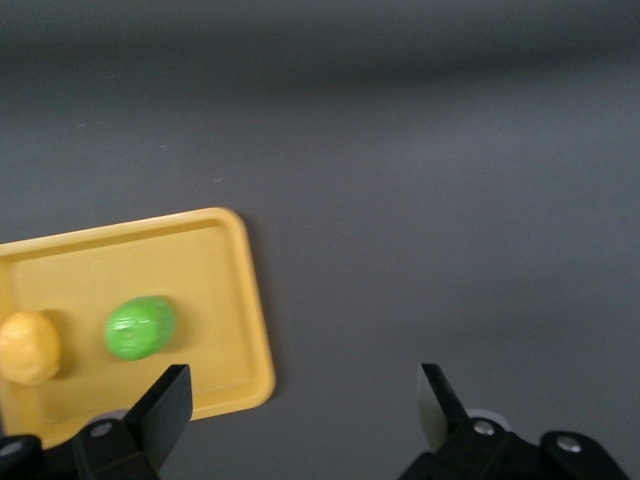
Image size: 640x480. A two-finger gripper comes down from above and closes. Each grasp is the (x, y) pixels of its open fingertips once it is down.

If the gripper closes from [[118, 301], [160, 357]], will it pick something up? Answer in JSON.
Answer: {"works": true}

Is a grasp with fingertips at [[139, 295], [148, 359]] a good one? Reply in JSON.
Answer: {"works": true}

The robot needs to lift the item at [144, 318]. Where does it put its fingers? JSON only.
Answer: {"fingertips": [[116, 299], [164, 356]]}

